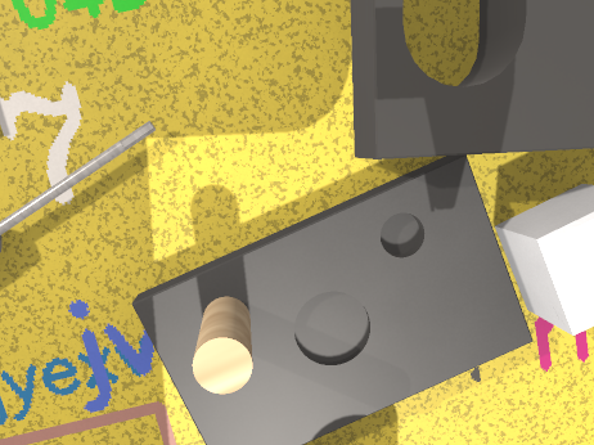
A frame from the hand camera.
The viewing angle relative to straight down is 9°.
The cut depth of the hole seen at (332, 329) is 0.3 centimeters.
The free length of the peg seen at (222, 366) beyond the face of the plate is 3.8 centimeters.
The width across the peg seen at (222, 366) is 1.4 centimeters.
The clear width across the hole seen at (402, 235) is 1.3 centimeters.
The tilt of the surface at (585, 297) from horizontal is 0°.
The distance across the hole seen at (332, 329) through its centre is 2.3 centimeters.
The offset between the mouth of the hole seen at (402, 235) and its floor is 0.5 centimeters.
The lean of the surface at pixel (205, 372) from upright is 90°.
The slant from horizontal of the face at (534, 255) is 90°.
